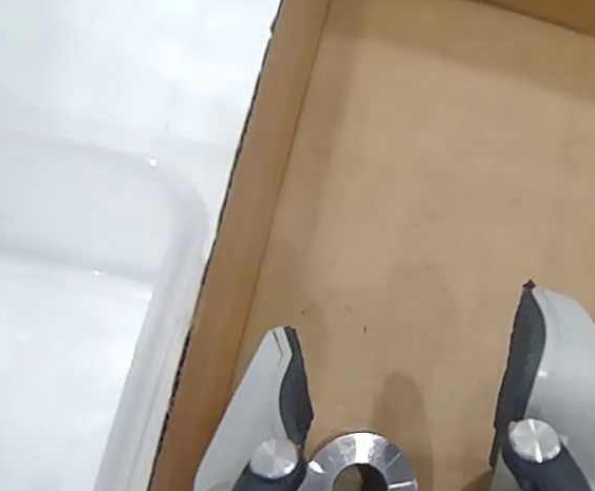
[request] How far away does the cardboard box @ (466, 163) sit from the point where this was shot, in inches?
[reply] Looks like 9.7 in.
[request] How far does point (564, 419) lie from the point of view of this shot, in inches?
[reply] 3.3 in or so.
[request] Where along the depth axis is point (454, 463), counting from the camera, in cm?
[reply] Looks like 20.1 cm.
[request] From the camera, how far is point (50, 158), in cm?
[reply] I'd say 26.2 cm.
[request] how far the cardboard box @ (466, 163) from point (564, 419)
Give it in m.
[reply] 0.180 m or so.
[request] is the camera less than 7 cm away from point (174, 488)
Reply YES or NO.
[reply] NO
